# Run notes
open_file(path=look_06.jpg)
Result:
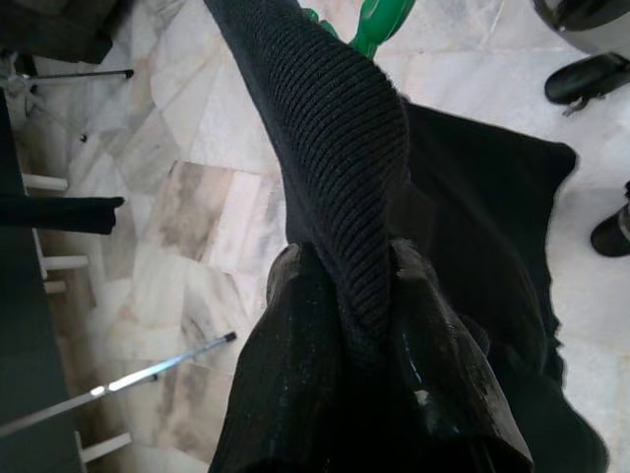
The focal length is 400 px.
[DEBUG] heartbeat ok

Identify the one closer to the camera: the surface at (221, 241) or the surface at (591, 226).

surface at (591, 226)

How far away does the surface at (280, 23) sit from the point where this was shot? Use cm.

7.0

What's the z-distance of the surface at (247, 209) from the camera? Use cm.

107.8

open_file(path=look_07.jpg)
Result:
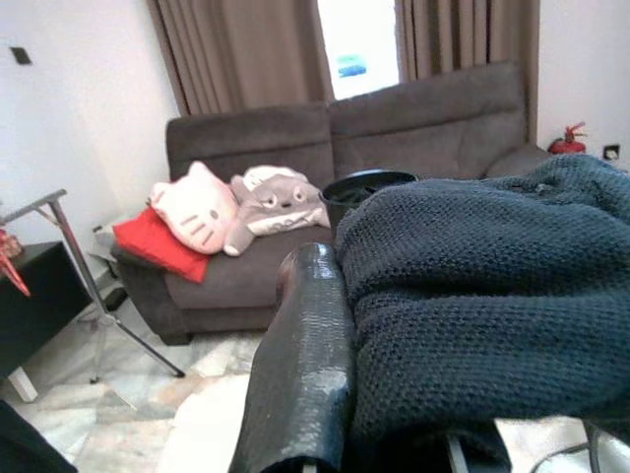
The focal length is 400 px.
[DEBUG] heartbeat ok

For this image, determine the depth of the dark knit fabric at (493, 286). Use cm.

6.2

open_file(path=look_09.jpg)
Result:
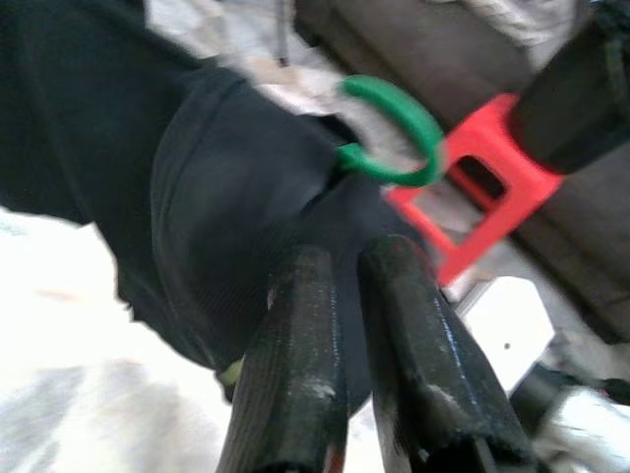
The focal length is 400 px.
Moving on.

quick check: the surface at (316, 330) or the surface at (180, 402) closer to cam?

surface at (316, 330)

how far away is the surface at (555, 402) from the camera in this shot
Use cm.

22.5

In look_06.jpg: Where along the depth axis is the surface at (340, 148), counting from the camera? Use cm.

6.1

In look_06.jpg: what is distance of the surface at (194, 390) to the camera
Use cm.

118.4

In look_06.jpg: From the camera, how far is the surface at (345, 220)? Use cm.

6.3

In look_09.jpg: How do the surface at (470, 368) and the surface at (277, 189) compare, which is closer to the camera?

surface at (470, 368)

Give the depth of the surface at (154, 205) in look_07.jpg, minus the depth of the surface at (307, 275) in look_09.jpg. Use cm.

133.8

